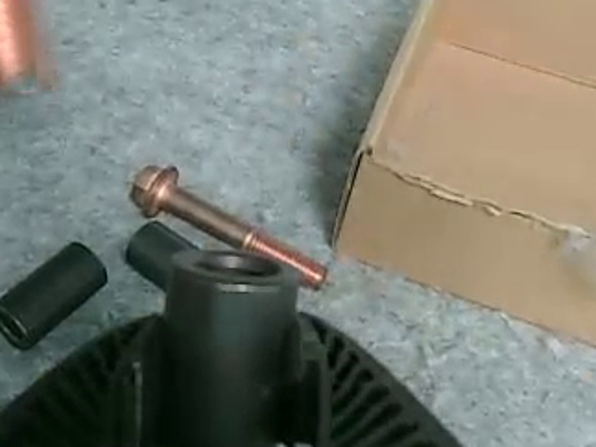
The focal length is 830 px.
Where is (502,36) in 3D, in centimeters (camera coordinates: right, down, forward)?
(9.4, -8.7, 38.5)

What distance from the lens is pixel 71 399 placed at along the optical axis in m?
0.10

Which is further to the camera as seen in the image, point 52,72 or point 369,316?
point 52,72

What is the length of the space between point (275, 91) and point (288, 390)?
9.72 inches

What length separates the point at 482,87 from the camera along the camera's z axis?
376 millimetres

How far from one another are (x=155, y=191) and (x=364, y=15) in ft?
0.55

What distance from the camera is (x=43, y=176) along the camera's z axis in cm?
30.1

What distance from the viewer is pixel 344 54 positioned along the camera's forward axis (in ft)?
1.25

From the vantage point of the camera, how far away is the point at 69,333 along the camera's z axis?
26.0 cm

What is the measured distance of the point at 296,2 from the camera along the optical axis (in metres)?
0.40

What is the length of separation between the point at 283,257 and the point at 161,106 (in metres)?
0.09

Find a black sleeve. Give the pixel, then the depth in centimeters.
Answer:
(220, 425), 11.6 centimeters

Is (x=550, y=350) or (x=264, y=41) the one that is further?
(x=264, y=41)

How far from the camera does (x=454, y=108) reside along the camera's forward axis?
0.36 m

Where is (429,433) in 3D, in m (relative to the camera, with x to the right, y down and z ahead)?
(0.016, 0.025, 0.102)

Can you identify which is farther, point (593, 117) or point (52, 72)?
point (593, 117)

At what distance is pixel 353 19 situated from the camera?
40.2cm
